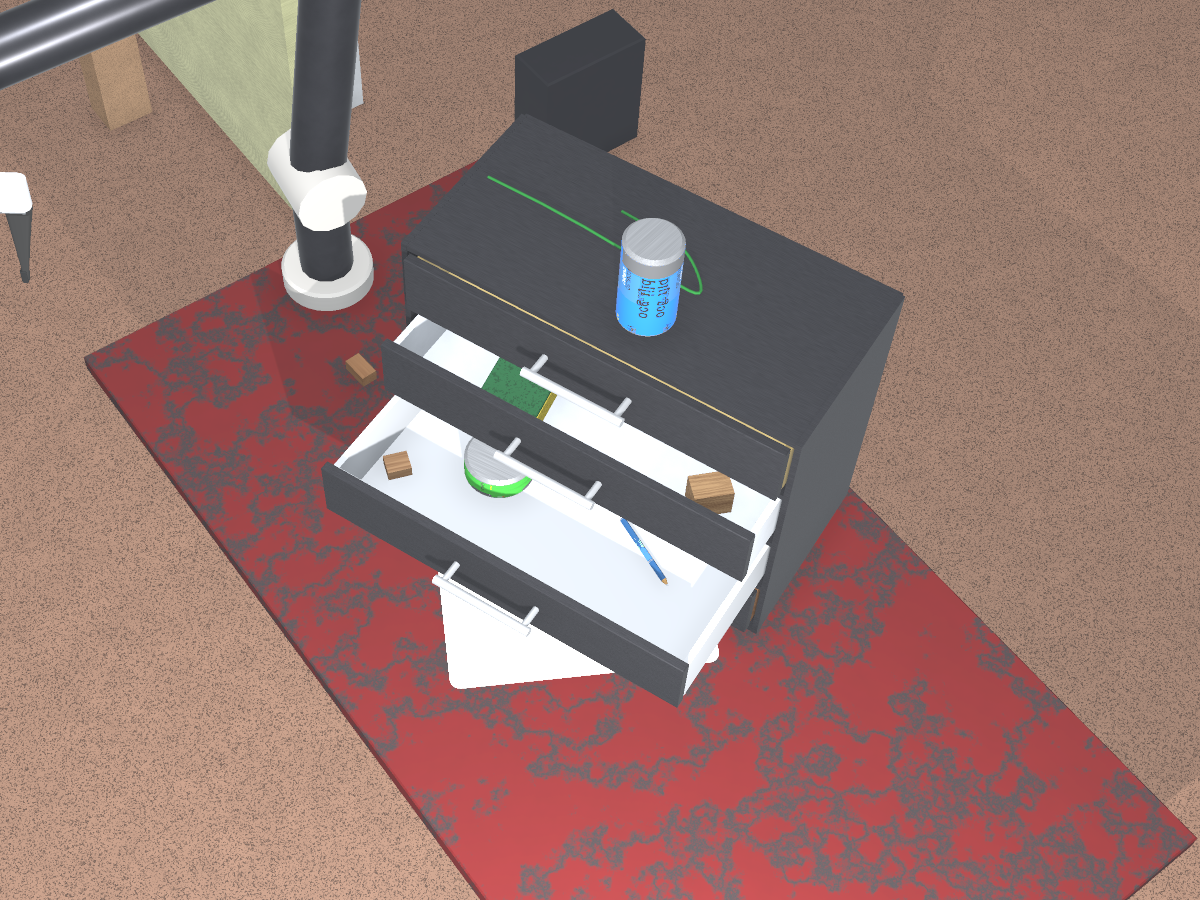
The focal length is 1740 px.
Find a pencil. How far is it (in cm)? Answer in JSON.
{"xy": [643, 550], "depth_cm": 204.1}
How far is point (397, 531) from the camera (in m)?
2.003
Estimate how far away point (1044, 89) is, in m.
4.065
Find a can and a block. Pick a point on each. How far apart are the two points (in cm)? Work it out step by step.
Can: pixel (650, 276), depth ≈ 178.5 cm
Block: pixel (711, 491), depth ≈ 194.0 cm
Difference in the image plane ≈ 23.5 cm
Depth difference = 194.0 - 178.5 = 15.5 cm
Distance = √(difference in the image plane² + depth difference²) = √(23.5² + 15.5²) = 28.2 cm
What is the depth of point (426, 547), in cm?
199.1
